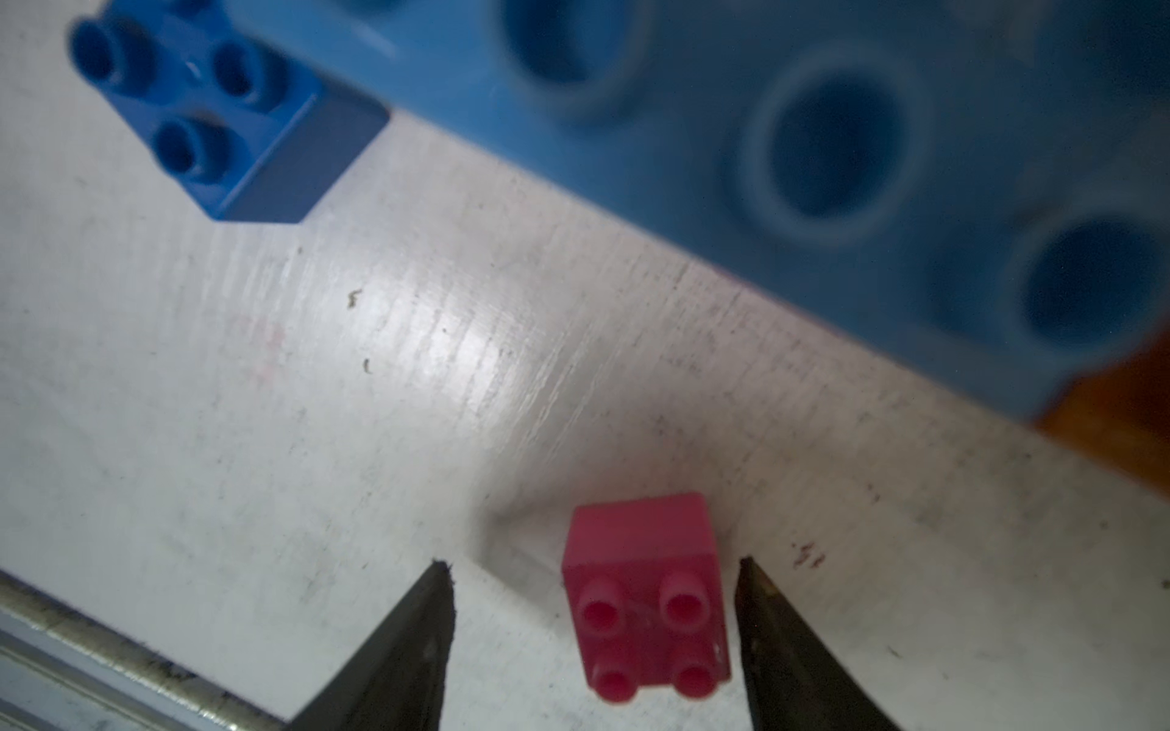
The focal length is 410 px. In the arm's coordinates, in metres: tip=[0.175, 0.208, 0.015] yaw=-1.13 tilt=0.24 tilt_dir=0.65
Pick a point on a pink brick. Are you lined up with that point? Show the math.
Pink brick: at (645, 594)
Where the gripper would land: (598, 590)
Offset right in the picture ≈ 0.010 m
Offset up in the picture ≈ 0.010 m
Picture right, in the arm's axes = (cos(yaw), sin(yaw)) = (cos(-1.13), sin(-1.13)) = (0.427, -0.904)
Picture up, in the arm's axes = (-sin(yaw), cos(yaw)) = (0.904, 0.427)
Move = offset right * picture right + offset up * picture up = 0.010 * (0.427, -0.904) + 0.010 * (0.904, 0.427) = (0.013, -0.005) m
New position = tip + move = (0.175, 0.208) + (0.013, -0.005) = (0.188, 0.203) m
Length of the move = sqrt(0.013^2 + (-0.005)^2) = 0.014 m
Lined up (within 0.02 m)? 0.014 < 0.02, so yes
